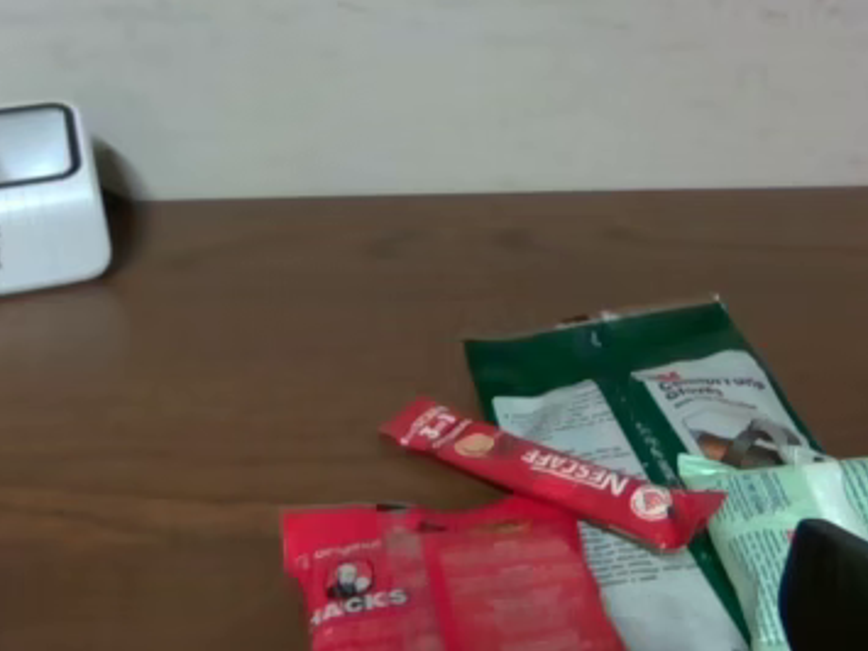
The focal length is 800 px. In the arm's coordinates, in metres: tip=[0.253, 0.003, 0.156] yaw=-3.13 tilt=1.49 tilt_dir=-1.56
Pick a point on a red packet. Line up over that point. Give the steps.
Red packet: pixel (656, 512)
Where the gripper would land: below the image
Error right in the image ~ 0.098 m
Error up in the image ~ 0.149 m
Image right, in the arm's axes = (cos(yaw), sin(yaw)) = (cos(-3.13), sin(-3.13)) = (-1.000, -0.012)
Image up, in the arm's axes = (-sin(yaw), cos(yaw)) = (0.012, -1.000)
Move = error right * image right + error up * image up = 0.098 * (-1.000, -0.012) + 0.149 * (0.012, -1.000) = (-0.096, -0.150) m
Target = tip + move = (0.253, 0.003) + (-0.096, -0.150) = (0.157, -0.147) m
Distance to move = sqrt((-0.096)**2 + (-0.150)**2) = 0.178 m
Already lined up (within 0.02 m)? 0.178 >= 0.02, so no
